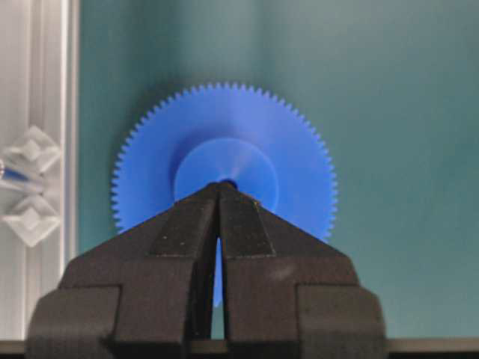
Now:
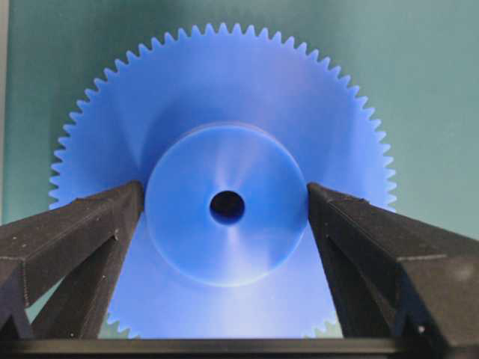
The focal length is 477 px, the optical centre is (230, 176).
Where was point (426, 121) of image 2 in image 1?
[355, 150]
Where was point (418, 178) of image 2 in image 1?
[361, 187]
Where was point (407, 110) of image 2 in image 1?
[341, 145]
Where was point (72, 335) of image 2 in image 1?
on the gripper
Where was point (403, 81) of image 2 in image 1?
[334, 128]
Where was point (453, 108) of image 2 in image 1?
[370, 139]
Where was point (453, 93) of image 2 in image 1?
[367, 131]
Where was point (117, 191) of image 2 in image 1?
moved
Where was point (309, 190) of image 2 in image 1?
moved
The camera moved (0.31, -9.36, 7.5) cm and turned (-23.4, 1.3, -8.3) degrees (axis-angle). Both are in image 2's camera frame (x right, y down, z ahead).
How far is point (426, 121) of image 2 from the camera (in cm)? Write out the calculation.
In image 1: (355, 150)
Lens distortion: small
Corrected for the turn = (355, 150) rotated by (23.4, -1.3, 8.3) degrees = (374, -40)
Parallax in y = -40 - 121 = -161 px
Pixels from centre = -40 - 176 = -216 px
Depth = (focal length * move down - pixels from centre * move ahead) / parallax = (477 * (-9.36) - (-216) * 7.5) / (-161) = (-4464.72 - (-1620)) / (-161) = -2844.72 / (-161) = 17.7 cm
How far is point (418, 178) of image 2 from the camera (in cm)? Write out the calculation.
In image 1: (361, 187)
Lens distortion: small
Corrected for the turn = (361, 187) rotated by (23.4, -1.3, 8.3) degrees = (370, 4)
Parallax in y = 4 - 178 = -174 px
Pixels from centre = 4 - 176 = -172 px
Depth = (focal length * move down - pixels from centre * move ahead) / parallax = (477 * (-9.36) - (-172) * 7.5) / (-174) = (-4464.72 - (-1290)) / (-174) = -3174.72 / (-174) = 18.2 cm
